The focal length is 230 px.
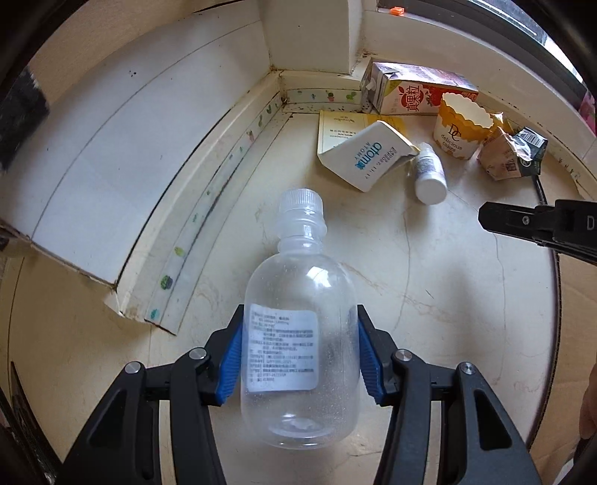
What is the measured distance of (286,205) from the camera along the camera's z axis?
0.127 meters

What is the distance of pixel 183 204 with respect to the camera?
14.4cm

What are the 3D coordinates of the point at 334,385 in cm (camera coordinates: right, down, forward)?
(1.6, 5.5, 8.4)

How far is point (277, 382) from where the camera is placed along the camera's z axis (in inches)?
3.18

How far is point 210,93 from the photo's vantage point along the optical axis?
0.467ft

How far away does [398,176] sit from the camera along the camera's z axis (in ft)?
0.620

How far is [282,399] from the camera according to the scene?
8.2cm

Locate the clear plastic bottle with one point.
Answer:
[298,328]

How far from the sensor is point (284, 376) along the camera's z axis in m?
0.081

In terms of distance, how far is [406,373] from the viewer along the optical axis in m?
0.063

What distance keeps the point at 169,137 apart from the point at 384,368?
6.93 inches

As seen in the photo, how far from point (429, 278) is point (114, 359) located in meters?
0.278

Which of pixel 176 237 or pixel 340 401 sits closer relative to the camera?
pixel 340 401

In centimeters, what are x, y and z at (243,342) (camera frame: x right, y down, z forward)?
(-2.3, 3.8, 9.2)

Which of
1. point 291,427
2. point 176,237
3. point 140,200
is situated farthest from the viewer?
point 176,237

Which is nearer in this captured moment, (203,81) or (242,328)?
(242,328)

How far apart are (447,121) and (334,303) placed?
8.61 inches

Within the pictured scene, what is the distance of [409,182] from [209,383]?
0.683 feet
